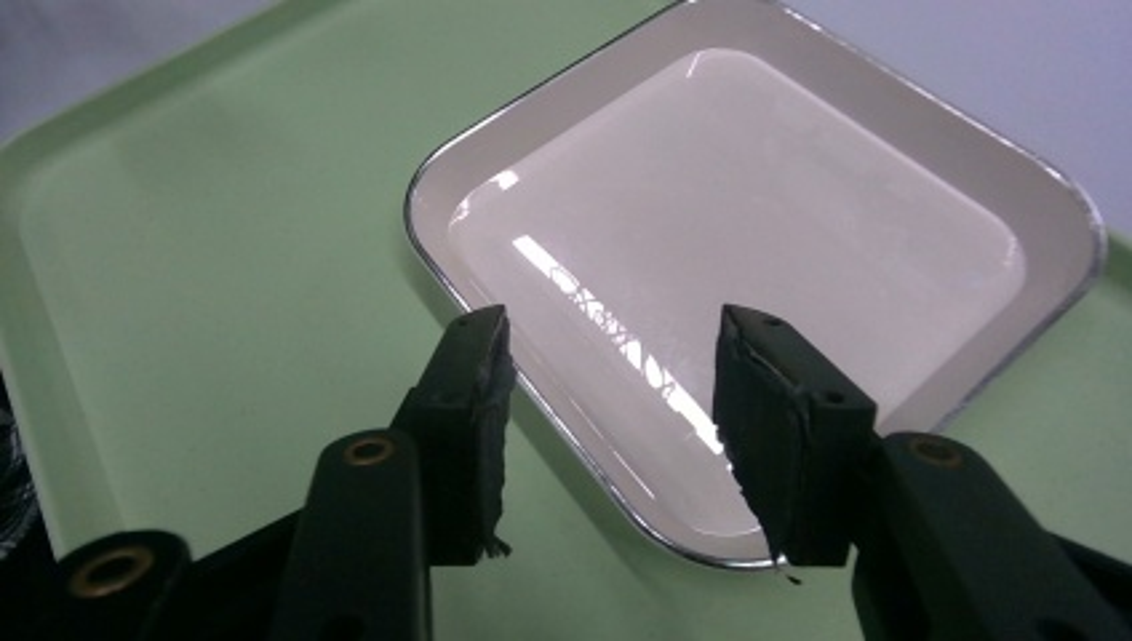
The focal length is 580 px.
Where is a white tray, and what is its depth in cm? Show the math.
Pixel: (724, 166)
Endpoints: (542, 404), (932, 96)
Apparent size = √((932 - 542)² + (404 - 96)²) = 497 px
True size ≈ 15.1 cm
Distance from the camera = focal length · true size / apparent size = 580 · 15.1 / 497 = 17.6 cm
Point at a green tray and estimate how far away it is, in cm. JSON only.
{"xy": [225, 308], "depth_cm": 18.8}
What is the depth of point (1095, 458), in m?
0.142
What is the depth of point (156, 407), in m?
0.174
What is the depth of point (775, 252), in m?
0.176
